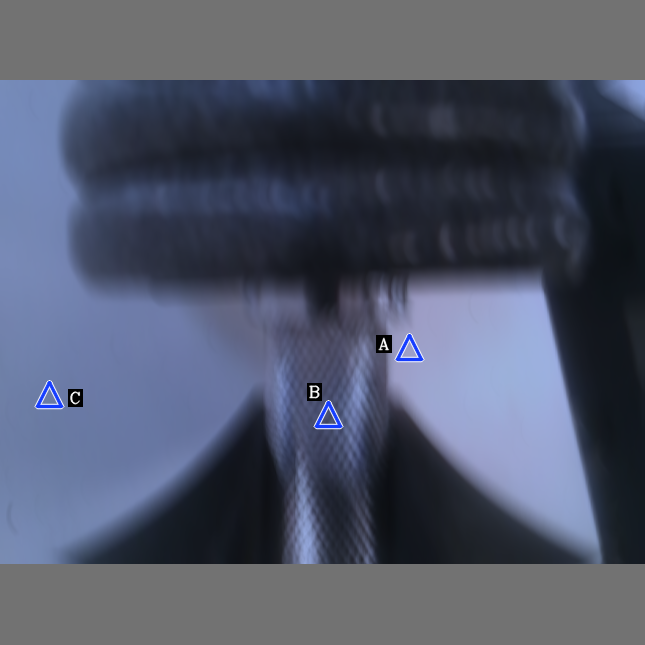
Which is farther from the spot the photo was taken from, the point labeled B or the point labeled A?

The point labeled A

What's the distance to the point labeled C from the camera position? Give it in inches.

5.0 inches

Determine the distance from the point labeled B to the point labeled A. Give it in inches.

3.5 inches

